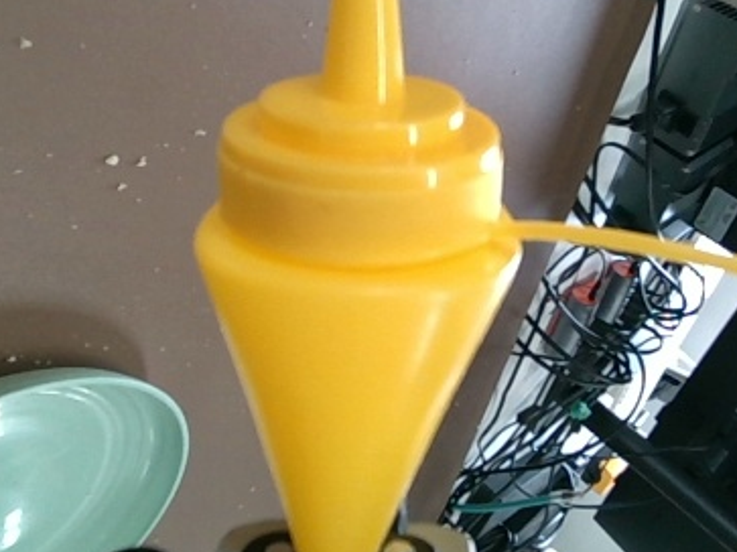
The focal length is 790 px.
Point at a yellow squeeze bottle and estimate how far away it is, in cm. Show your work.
Location: (354, 256)
Opposite edges: (201, 221), (483, 332)
Size in the image = √((483 - 201)² + (332 - 221)²) = 303 px
Actual size ≈ 3.8 cm
Distance from the camera = focal length × actual size / size in the image = 790 × 3.8 / 303 = 9.9 cm
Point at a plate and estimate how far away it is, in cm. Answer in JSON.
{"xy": [7, 484], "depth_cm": 35.1}
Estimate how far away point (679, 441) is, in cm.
99.7
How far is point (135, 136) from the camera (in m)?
0.301
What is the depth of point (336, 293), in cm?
9.0
